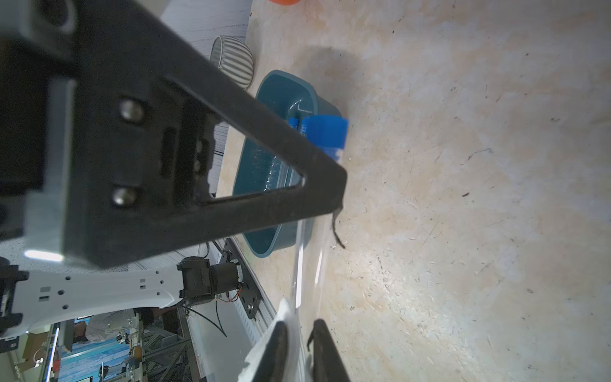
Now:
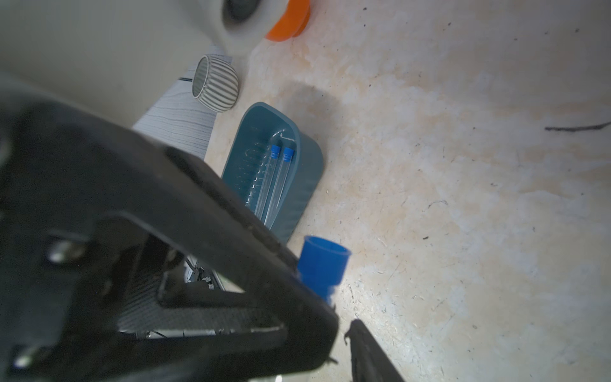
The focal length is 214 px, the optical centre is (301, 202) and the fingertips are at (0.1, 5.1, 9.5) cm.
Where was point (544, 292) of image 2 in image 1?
out of view
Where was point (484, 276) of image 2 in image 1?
[543, 231]
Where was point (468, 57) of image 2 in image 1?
out of view
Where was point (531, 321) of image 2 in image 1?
[608, 280]
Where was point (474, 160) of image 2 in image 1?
[528, 94]
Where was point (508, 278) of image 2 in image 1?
[576, 230]
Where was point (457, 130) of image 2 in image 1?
[504, 62]
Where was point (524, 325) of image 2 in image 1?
[599, 285]
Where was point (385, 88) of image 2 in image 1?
[411, 31]
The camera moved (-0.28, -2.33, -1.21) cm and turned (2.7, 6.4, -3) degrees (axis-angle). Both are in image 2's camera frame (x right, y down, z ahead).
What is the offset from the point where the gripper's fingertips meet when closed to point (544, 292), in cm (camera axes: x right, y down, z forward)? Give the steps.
Match in image 1: out of view, so can't triangulate
Depth: about 15.8 cm
Right of the camera: about 18.1 cm
Down from the camera: about 6.1 cm
From the fingertips = (right, down, depth) - fingertips = (18.1, 6.1, 15.8) - (0.1, 5.1, 9.5) = (18.0, 1.0, 6.3) cm
Between the fingers? no
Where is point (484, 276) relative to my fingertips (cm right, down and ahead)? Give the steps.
Match in image 1: (543, 231)
Lens distortion: small, but non-square pixels can throw off triangulation
Depth: about 18.1 cm
Right of the camera: about 15.5 cm
Down from the camera: about 5.8 cm
From the fingertips = (right, down, depth) - fingertips = (15.5, 5.8, 18.1) - (0.1, 5.1, 9.5) = (15.4, 0.7, 8.6) cm
Between the fingers? no
